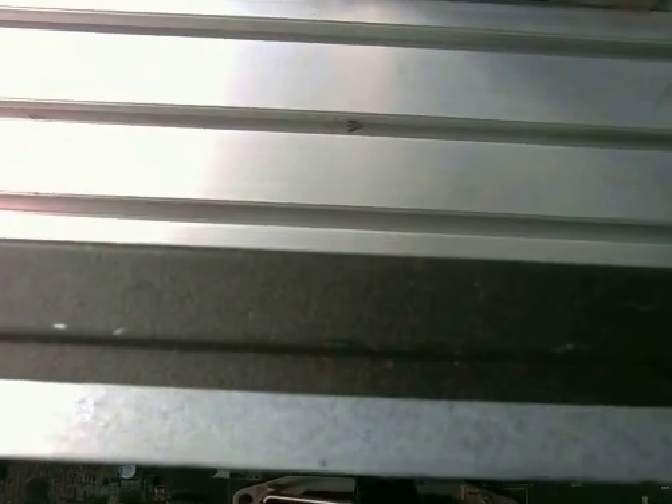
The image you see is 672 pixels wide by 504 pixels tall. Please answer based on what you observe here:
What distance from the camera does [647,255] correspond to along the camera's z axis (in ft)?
0.689

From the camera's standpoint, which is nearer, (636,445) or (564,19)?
(636,445)

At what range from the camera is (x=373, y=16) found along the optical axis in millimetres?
234

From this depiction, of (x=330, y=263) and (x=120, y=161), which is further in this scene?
(x=120, y=161)

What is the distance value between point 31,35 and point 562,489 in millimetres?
282

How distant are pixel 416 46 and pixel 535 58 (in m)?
0.052

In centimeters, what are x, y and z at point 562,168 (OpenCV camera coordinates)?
(9.7, -3.6, 22.6)

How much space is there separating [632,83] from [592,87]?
0.059ft

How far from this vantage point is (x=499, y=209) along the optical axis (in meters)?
0.224

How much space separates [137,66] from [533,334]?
0.757ft

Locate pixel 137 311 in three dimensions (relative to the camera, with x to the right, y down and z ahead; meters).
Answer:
(-0.016, 0.005, 0.044)

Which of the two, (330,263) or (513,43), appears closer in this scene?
(330,263)

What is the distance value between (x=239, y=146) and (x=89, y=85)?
0.069m

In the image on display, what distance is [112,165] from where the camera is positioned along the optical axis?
0.227 m

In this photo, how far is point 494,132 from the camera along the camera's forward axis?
0.754 feet

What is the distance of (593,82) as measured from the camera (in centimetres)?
23.0

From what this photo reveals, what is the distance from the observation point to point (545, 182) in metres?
0.226

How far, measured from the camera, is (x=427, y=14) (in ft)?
0.769

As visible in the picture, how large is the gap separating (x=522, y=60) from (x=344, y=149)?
87 millimetres

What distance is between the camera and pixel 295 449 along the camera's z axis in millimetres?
44

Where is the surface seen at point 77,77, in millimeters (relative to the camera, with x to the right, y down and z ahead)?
(-110, -74, 231)
